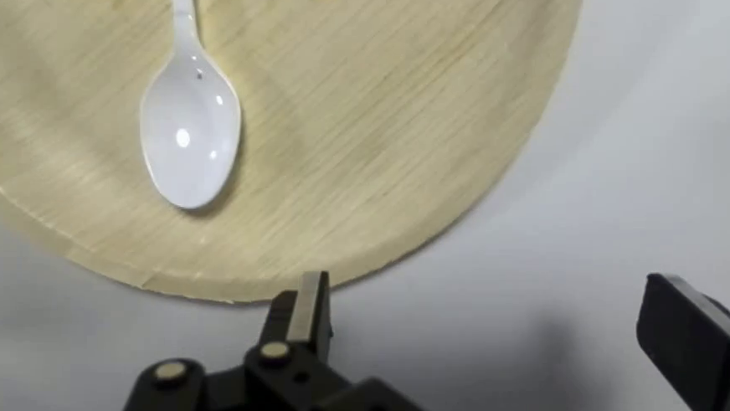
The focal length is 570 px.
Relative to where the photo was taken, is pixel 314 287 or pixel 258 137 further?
pixel 258 137

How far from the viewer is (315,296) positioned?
0.141 m

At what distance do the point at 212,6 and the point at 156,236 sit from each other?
0.316ft

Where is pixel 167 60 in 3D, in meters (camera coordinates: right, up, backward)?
(-0.075, 0.055, -0.221)

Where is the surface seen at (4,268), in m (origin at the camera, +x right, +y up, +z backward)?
(-0.165, -0.029, -0.264)

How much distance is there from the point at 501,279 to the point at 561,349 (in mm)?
42

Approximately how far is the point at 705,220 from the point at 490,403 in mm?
117

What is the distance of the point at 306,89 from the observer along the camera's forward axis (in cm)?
22.0

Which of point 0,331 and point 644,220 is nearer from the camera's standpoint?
point 644,220

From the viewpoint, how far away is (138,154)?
0.773 ft

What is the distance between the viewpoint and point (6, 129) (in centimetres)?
23.5

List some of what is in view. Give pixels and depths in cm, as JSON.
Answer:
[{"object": "spoon plate", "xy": [387, 107], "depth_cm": 21.8}]

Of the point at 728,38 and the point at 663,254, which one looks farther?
the point at 663,254

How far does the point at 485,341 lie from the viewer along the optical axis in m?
0.245

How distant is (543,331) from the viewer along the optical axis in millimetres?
240

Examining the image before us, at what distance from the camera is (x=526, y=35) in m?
0.200

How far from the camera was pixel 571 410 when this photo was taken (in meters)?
0.251

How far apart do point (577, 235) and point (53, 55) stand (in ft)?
0.711
